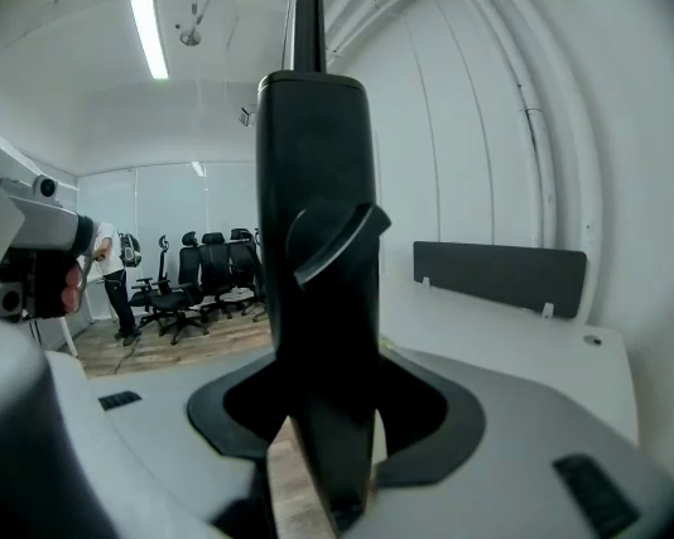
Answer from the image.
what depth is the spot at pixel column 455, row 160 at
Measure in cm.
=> 79.2 cm
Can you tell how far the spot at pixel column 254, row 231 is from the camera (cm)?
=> 293.9 cm
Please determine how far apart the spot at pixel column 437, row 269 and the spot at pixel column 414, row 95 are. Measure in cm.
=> 106.2 cm
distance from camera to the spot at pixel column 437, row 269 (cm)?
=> 94.6 cm
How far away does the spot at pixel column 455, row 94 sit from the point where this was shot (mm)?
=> 657 mm
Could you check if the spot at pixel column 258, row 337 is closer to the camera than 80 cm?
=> nope
